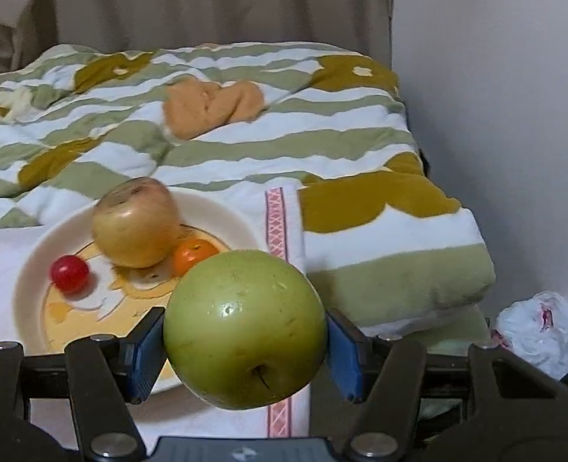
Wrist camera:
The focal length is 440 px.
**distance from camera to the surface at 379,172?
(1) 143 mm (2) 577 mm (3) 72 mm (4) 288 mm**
(2)

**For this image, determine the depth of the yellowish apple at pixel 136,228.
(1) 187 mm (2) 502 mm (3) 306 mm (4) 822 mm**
(3)

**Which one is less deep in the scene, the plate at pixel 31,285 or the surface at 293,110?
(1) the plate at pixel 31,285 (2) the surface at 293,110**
(1)

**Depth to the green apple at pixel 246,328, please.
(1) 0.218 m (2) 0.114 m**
(2)

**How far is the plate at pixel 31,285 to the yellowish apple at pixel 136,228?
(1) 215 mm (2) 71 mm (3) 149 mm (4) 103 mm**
(4)

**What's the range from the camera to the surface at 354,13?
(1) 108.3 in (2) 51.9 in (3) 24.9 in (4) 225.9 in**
(2)

